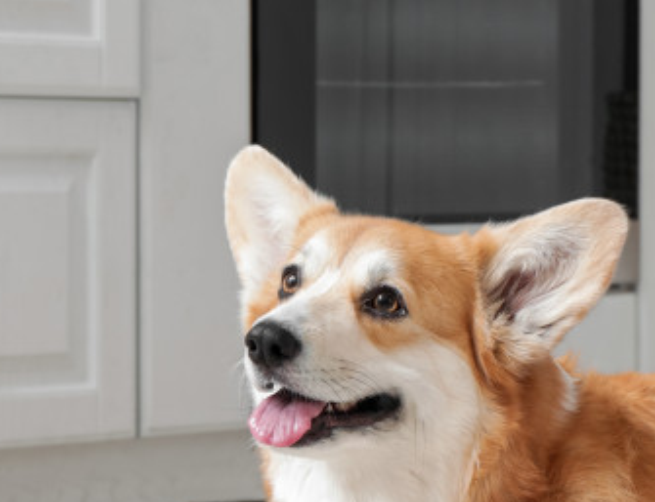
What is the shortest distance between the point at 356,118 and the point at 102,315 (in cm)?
53

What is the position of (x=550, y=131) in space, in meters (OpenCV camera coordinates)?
(0.35, -0.19, 3.27)

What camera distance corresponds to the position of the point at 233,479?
299 cm

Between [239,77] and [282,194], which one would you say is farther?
[239,77]

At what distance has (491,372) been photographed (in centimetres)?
164

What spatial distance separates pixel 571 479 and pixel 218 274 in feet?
4.16

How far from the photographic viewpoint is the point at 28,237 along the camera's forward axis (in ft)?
8.82

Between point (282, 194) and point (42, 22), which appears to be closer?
point (282, 194)

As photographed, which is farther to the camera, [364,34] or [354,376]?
[364,34]

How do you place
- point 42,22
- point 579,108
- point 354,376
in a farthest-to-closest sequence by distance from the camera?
point 579,108
point 42,22
point 354,376

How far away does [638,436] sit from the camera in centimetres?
177

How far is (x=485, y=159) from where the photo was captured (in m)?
3.19

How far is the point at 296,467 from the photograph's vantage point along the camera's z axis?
1.67 meters

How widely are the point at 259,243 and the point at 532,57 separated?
1.48 meters

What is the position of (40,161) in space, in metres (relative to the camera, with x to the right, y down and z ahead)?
(-0.38, -0.12, 2.71)

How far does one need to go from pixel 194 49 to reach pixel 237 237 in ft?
3.48

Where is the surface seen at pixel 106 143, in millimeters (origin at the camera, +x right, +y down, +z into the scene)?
(-302, -147, 2773)

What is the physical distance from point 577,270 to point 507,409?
12 cm

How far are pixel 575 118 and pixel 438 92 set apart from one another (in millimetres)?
290

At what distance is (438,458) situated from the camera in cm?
162

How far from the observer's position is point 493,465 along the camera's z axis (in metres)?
1.63

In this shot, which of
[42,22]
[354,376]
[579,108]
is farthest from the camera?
[579,108]

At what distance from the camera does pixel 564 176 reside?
3.29 m
